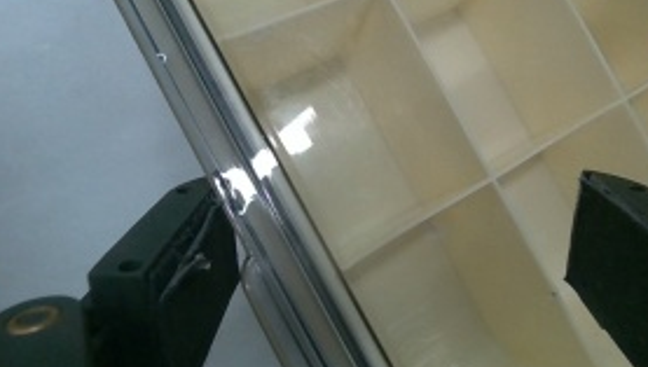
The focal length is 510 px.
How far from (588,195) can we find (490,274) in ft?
0.251

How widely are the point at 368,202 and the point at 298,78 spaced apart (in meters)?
0.049

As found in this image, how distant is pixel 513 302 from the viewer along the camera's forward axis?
6.16 inches

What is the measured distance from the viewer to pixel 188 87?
9.8cm

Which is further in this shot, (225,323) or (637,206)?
(225,323)

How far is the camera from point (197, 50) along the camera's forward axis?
3.80 inches

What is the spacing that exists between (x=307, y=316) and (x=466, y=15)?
151 millimetres

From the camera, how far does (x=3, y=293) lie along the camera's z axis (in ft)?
0.484

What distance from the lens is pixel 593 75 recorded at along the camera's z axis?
0.161m

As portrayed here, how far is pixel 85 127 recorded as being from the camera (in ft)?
0.528

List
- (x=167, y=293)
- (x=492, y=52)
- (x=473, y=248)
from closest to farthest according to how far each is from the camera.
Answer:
(x=167, y=293), (x=473, y=248), (x=492, y=52)

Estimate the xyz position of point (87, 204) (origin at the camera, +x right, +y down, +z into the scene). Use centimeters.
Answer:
(-7.1, 0.6, 15.7)

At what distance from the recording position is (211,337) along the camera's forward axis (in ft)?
0.276

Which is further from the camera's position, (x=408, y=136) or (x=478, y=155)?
(x=408, y=136)

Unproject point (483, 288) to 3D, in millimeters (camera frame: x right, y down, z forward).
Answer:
(54, 35, 168)

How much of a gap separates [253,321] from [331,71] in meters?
0.089

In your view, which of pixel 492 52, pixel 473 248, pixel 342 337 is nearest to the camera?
pixel 342 337

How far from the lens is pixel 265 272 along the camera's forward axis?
0.095 m

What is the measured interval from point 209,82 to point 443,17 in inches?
5.15

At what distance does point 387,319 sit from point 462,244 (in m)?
0.035

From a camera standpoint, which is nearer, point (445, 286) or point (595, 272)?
point (595, 272)

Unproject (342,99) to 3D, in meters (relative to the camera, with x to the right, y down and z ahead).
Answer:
(0.007, -0.030, 0.180)

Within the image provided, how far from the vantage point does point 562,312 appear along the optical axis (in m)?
0.137
